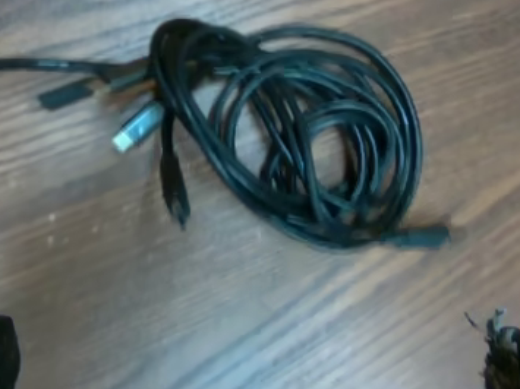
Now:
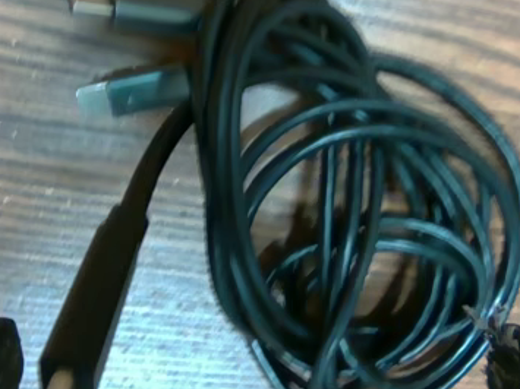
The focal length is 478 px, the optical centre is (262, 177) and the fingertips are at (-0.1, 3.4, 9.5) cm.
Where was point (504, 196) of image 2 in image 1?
[372, 72]
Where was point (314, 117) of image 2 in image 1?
[236, 85]
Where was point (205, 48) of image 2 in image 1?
[160, 81]
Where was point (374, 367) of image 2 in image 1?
[353, 201]
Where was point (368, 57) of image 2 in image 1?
[246, 40]
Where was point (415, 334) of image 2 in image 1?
[364, 170]
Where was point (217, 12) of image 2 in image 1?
[155, 62]
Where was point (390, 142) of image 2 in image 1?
[283, 76]
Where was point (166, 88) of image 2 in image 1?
[154, 114]
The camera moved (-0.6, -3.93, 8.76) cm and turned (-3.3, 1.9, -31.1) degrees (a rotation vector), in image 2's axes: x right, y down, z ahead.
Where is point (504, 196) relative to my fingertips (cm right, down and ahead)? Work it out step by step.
Match in image 1: (372, 72)
Lens distortion: small
Corrected for the turn = (372, 72) rotated by (3.3, -1.9, 31.1) degrees = (403, 113)
Disparity in x = 403 - 504 = -101 px
Pixels from centre = 403 - 262 = 141 px
Depth = (focal length * move right - pixels from centre * move ahead) / disparity = (478 * (-0.6) - 141 * 8.76) / (-101) = (-286.8 - 1235.16) / (-101) = -1521.96 / (-101) = 15.1 cm
Right of the camera = (x - centre x) * depth / focal length = (504 - 262) * 15.1 / 478 = 7.6 cm
Down from the camera = (y - centre y) * depth / focal length = (196 - 177) * 15.1 / 478 = 0.6 cm
From the fingertips = (right, down, depth) - fingertips = (7.6, 0.6, 15.1) - (-0.1, 3.4, 9.5) = (7.7, -2.8, 5.6) cm
Between the fingers? no
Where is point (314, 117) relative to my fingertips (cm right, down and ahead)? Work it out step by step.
Match in image 1: (236, 85)
Lens distortion: small
Corrected for the turn = (236, 85) rotated by (3.3, -1.9, 31.1) degrees = (280, 53)
Disparity in y = 53 - 117 = -64 px
Pixels from centre = 53 - 177 = -124 px
Depth = (focal length * move down - pixels from centre * move ahead) / disparity = (478 * (-3.93) - (-124) * 8.76) / (-64) = (-1878.54 - (-1086.24)) / (-64) = -792.3 / (-64) = 12.4 cm
Right of the camera = (x - centre x) * depth / focal length = (314 - 262) * 12.4 / 478 = 1.3 cm
Down from the camera = (y - centre y) * depth / focal length = (117 - 177) * 12.4 / 478 = -1.6 cm
From the fingertips = (right, down, depth) - fingertips = (1.3, -1.6, 12.4) - (-0.1, 3.4, 9.5) = (1.4, -5.0, 2.9) cm
Between the fingers? no
